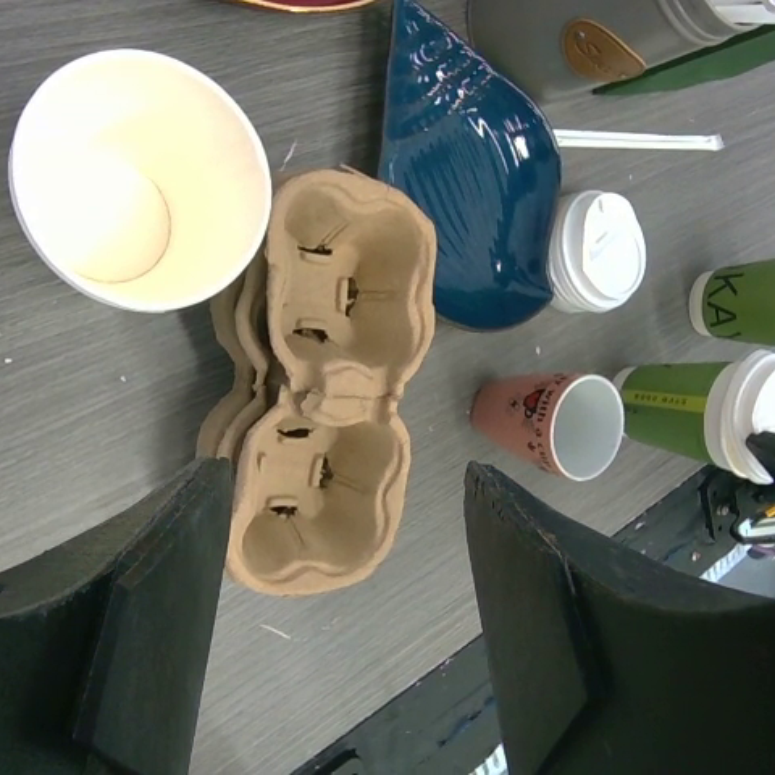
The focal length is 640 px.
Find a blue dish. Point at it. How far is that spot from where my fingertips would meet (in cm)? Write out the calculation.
Where the fingertips would meet: pixel (345, 468), depth ≈ 14.9 cm
Blue dish: pixel (472, 152), depth ≈ 41.6 cm
Forward = object depth - fingertip depth = 41.6 - 14.9 = 26.7 cm
Right of the fingertips ≈ 7.7 cm
Down from the fingertips ≈ -17.5 cm
Straight-line distance = sqrt(forward^2 + right^2 + down^2) = sqrt(26.7^2 + 7.7^2 + (-17.5)^2) = 32.8 cm
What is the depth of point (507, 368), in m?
0.48
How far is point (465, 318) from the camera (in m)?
0.41
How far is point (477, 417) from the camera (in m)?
0.46
